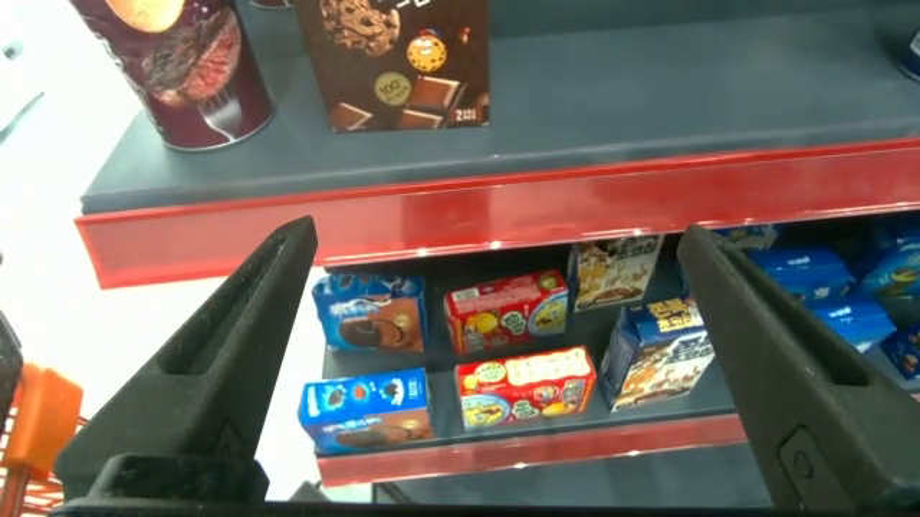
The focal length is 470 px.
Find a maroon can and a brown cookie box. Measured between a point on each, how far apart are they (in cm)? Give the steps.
Maroon can: pixel (174, 40), depth ≈ 21.7 cm
Brown cookie box: pixel (394, 86), depth ≈ 23.9 cm
Difference across the image ≈ 10.1 cm
Depth difference = 23.9 − 21.7 = 2.2 cm
Distance = √(difference across the image² + depth difference²) = √(10.1² + 2.2²) = 10.3 cm
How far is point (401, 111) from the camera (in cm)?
25.0
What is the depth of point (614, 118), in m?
0.266
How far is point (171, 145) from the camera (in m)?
0.255
